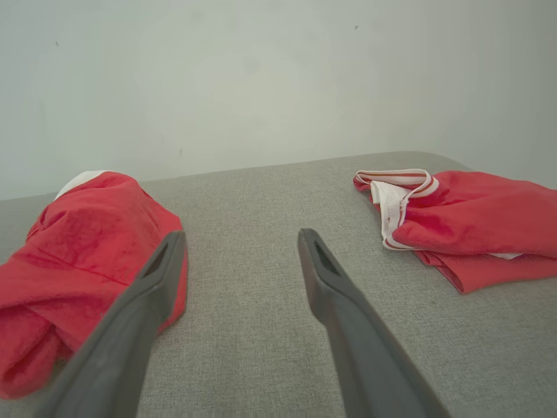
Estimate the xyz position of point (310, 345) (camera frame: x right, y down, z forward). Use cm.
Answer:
(2.2, 9.5, 19.3)

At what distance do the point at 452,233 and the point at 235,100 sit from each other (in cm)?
48.8

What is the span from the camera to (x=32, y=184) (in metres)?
0.612

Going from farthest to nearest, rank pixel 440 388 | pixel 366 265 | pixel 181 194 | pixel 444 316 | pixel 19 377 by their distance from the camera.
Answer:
pixel 181 194
pixel 366 265
pixel 444 316
pixel 440 388
pixel 19 377

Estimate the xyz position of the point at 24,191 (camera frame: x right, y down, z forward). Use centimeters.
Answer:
(-60.2, -4.4, 61.5)

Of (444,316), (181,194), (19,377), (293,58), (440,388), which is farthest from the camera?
(293,58)

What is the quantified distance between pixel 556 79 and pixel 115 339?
0.909 meters

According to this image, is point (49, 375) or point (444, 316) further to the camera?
point (444, 316)

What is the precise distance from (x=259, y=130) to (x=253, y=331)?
1.631 feet

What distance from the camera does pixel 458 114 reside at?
657 millimetres

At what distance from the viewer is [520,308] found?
0.213 m

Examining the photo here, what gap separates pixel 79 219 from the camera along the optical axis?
188 millimetres

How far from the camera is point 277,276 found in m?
0.246

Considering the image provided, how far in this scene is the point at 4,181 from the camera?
0.600 m

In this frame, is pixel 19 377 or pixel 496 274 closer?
pixel 19 377

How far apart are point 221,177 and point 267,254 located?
0.222m

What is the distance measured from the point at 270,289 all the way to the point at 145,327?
0.553 ft

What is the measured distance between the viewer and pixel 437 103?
0.642 meters

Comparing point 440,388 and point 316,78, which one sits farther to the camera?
point 316,78

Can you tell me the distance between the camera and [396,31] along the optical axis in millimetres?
576

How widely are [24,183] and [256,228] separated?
0.650 m

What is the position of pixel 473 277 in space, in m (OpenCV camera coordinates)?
(0.150, 0.053, 0.227)

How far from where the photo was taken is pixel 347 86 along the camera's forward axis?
61.0 cm
